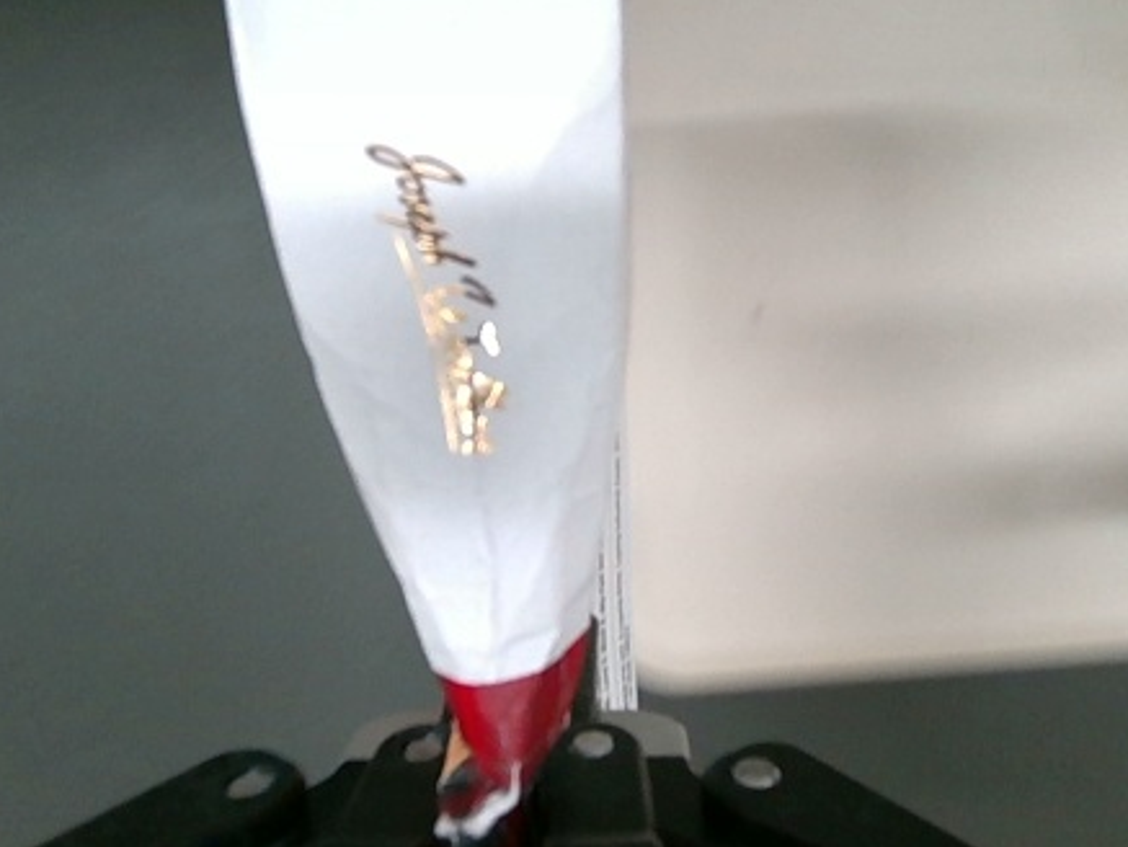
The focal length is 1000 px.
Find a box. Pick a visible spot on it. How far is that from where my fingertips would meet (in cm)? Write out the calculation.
Where the fingertips would meet: at (524, 654), depth ≈ 16.3 cm
Box: at (445, 192), depth ≈ 9.7 cm
Ahead = object depth − fingertip depth = 9.7 − 16.3 = -6.6 cm
Right of the fingertips ≈ -0.3 cm
Down from the fingertips ≈ -6.6 cm
Straight-line distance = √(ahead² + right² + down²) = √((-6.6)² + (-0.3)² + (-6.6)²) = 9.3 cm
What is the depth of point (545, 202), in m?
0.099
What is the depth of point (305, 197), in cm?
9.7
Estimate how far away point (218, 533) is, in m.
0.371
